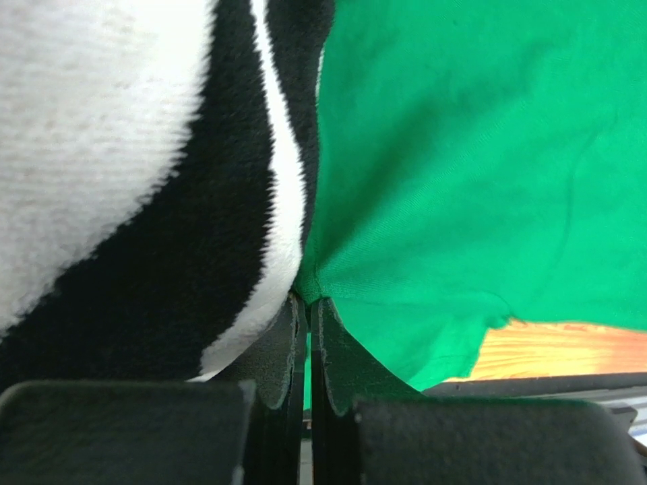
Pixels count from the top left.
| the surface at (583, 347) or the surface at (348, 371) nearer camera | the surface at (348, 371) |
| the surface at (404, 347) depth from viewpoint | 256 millimeters |
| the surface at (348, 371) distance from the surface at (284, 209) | 36 millimeters |
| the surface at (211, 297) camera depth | 87 millimeters |
